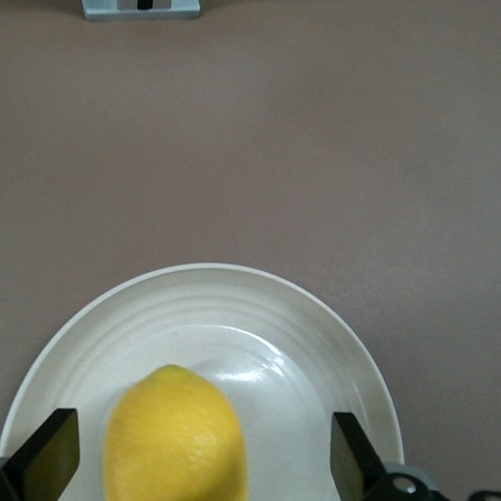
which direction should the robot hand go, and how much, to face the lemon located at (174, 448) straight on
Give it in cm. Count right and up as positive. [-1.2, -0.6]
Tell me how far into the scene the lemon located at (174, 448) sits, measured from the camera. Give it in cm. 16.4
